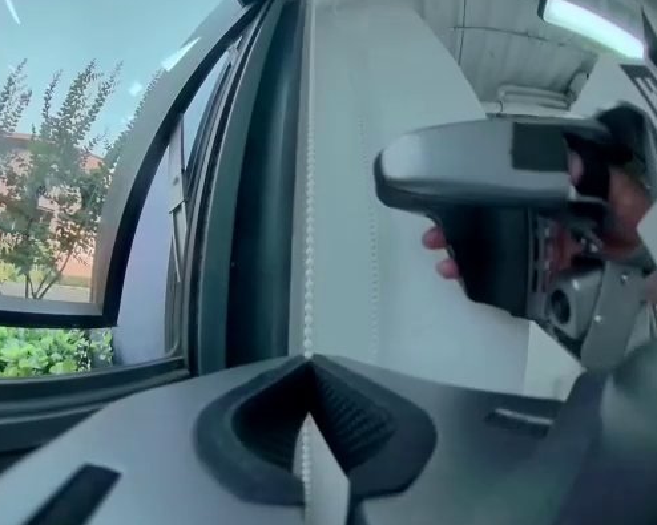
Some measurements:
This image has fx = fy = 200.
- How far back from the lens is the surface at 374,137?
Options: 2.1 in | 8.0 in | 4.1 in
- 8.0 in
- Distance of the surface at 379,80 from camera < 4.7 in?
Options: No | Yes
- No
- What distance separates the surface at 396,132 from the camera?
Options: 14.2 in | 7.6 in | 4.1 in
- 7.6 in
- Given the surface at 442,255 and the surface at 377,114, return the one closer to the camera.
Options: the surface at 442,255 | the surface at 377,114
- the surface at 442,255
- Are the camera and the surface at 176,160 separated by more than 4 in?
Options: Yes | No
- Yes
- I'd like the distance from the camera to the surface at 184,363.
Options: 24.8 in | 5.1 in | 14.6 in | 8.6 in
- 5.1 in
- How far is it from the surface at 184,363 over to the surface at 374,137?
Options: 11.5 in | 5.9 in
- 11.5 in
